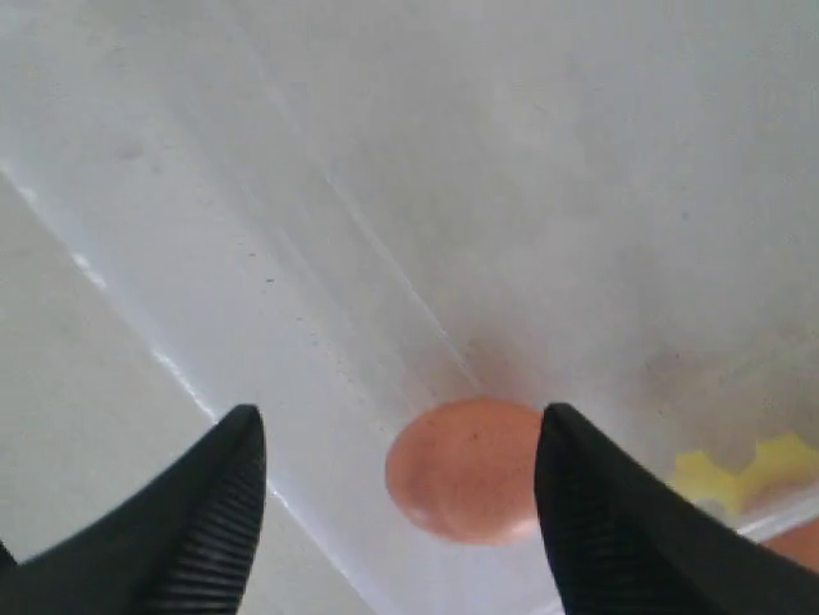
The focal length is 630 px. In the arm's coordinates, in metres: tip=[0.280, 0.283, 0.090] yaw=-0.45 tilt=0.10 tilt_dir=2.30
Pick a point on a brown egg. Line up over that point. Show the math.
Brown egg: at (462, 461)
Where the gripper would land: (426, 294)
Offset right in the image ≈ 0.014 m
Offset up in the image ≈ -0.036 m
Image right, in the arm's axes = (cos(yaw), sin(yaw)) = (cos(-0.45), sin(-0.45)) = (0.900, -0.435)
Image up, in the arm's axes = (-sin(yaw), cos(yaw)) = (0.435, 0.900)
Move = offset right × image right + offset up × image up = 0.014 × (0.900, -0.435) + (-0.036) × (0.435, 0.900) = (-0.003, -0.038) m
New position = tip + move = (0.280, 0.283) + (-0.003, -0.038) = (0.277, 0.245) m
Distance to move = √((-0.003)² + (-0.038)²) = 0.038 m
Already lined up (within 0.02 m)? 0.038 ≥ 0.02, so no
